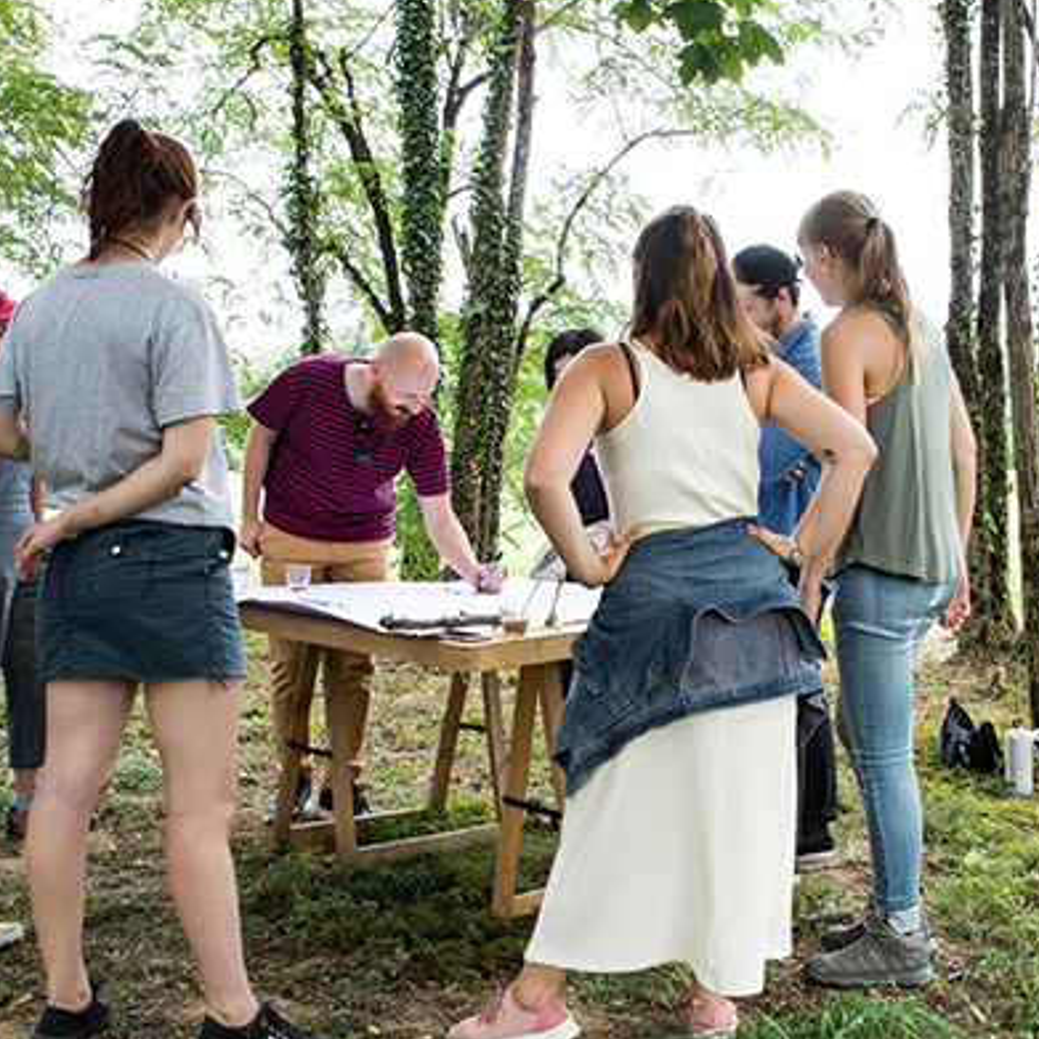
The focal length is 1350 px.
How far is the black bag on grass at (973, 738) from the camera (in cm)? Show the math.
Opposite edges: (958, 699), (958, 769)
Physical size ≈ 28.8 cm
Size in pixels = 769 - 699 = 70 px
Depth = focal length * physical size / size in pixels = 1350 * 28.8 / 70 = 555.4 cm
